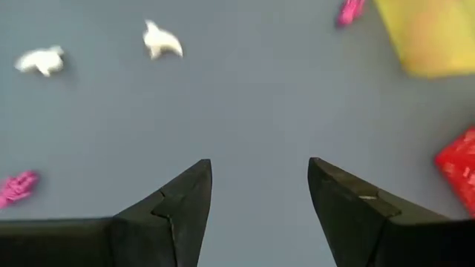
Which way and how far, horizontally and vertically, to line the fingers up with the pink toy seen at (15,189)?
left: 18.4 cm, then down: 5.1 cm
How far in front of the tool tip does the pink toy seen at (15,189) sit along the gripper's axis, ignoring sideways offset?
6.5 cm
